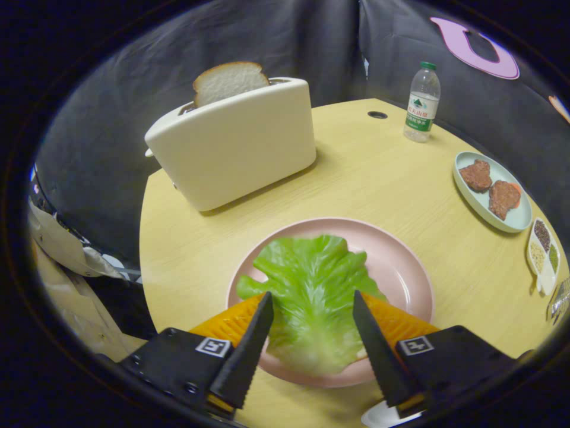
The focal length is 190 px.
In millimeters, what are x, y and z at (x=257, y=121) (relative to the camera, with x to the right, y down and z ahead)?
(-37, -126, 208)

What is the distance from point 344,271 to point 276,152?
198mm

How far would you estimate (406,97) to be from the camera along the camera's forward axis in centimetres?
46.1

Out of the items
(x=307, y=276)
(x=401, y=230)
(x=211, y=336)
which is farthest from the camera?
(x=401, y=230)

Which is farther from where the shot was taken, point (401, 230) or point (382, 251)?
point (401, 230)

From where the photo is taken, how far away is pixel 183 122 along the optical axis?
16.6cm

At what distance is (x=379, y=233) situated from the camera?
0.19m

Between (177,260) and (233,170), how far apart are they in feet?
0.56

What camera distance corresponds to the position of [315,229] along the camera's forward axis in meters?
0.21

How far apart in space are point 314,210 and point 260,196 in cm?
8.8

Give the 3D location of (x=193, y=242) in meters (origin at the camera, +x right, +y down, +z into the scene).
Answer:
(-0.138, 0.047, 0.266)

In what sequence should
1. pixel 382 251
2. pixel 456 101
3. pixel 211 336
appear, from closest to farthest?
pixel 211 336
pixel 382 251
pixel 456 101

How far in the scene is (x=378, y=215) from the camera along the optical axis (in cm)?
24.5

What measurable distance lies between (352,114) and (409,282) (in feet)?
1.63

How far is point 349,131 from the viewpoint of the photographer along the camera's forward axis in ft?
1.28

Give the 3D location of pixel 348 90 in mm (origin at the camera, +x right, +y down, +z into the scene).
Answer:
(225, -582, 608)

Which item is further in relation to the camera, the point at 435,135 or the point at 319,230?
the point at 435,135

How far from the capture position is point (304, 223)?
0.690 feet

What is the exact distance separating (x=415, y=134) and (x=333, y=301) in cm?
40.8

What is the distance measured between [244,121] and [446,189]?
1.084ft

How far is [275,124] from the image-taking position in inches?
8.71

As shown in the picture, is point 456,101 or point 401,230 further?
point 456,101

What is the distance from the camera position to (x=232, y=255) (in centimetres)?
24.2
